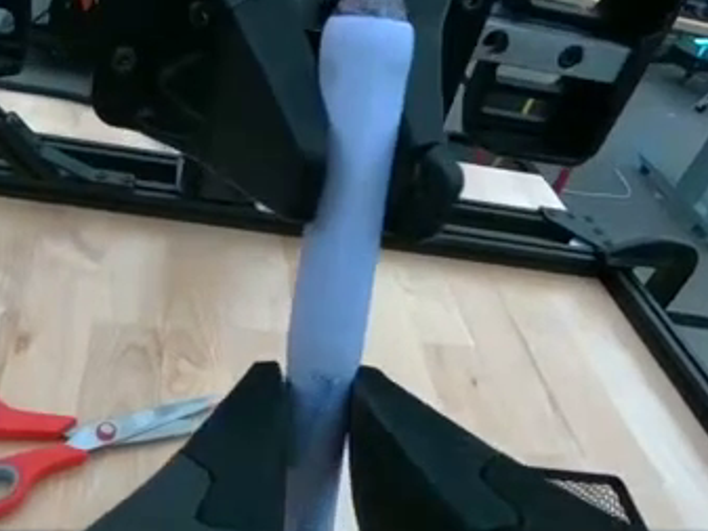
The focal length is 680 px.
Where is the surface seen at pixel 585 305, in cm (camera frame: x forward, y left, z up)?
(61.6, -19.2, -3.5)

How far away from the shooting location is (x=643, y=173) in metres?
3.207

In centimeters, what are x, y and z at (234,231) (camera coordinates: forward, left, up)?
(54.7, 9.9, 2.7)

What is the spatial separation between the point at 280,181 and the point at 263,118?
10mm

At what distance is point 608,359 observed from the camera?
56.5 cm

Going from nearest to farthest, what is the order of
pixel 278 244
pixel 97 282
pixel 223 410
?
pixel 223 410
pixel 97 282
pixel 278 244

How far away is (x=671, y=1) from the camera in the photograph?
17.3 centimetres

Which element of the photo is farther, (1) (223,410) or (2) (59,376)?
(2) (59,376)

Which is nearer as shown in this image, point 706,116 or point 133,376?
point 133,376

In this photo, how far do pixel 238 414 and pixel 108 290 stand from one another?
15.59 inches

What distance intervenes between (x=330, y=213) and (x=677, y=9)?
0.121 meters

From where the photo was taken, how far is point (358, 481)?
9.6 centimetres

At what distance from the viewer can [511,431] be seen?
466mm

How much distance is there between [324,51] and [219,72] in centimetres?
2.5

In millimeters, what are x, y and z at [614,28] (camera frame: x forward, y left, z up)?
(179, -63, 58)

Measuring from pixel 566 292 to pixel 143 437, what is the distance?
0.403m

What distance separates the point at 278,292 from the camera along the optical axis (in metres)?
0.504

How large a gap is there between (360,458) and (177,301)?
0.388 meters

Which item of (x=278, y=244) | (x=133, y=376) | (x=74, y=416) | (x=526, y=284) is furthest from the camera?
(x=526, y=284)

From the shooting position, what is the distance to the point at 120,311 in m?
0.437

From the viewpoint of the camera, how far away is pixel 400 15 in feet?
0.312

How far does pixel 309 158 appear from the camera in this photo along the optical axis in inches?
3.64

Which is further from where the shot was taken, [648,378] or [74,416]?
[648,378]
